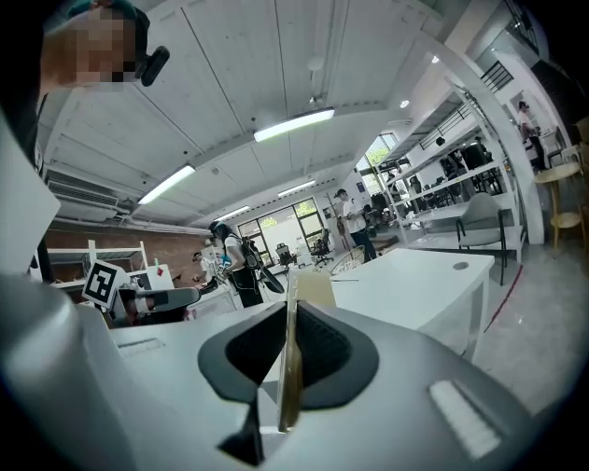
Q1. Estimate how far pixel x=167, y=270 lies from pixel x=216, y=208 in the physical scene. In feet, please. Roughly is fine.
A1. 8

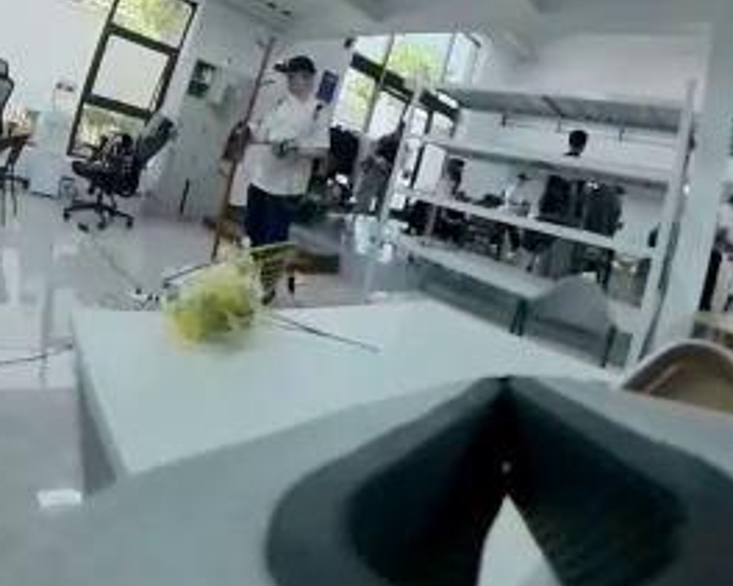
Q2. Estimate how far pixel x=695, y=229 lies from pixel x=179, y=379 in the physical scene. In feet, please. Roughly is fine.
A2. 9

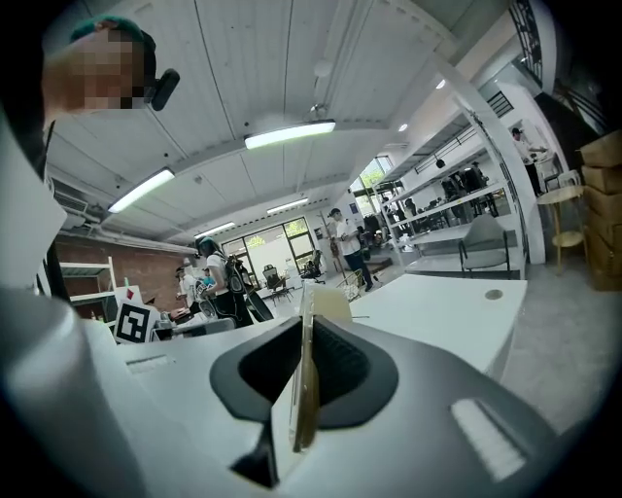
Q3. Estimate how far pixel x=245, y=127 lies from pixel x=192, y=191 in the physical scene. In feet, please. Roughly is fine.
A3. 5

